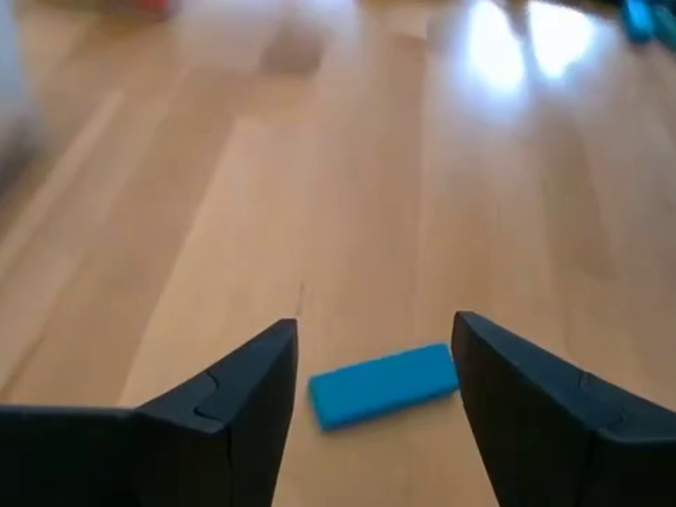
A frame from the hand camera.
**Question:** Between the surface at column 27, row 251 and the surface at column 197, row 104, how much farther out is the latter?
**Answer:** 9.0 centimetres.

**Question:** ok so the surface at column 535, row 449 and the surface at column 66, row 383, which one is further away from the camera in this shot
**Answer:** The surface at column 66, row 383.

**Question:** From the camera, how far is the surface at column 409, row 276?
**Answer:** 28.2 centimetres.

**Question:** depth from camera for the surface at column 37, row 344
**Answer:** 21.6 centimetres.

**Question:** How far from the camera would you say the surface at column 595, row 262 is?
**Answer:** 32.0 centimetres.

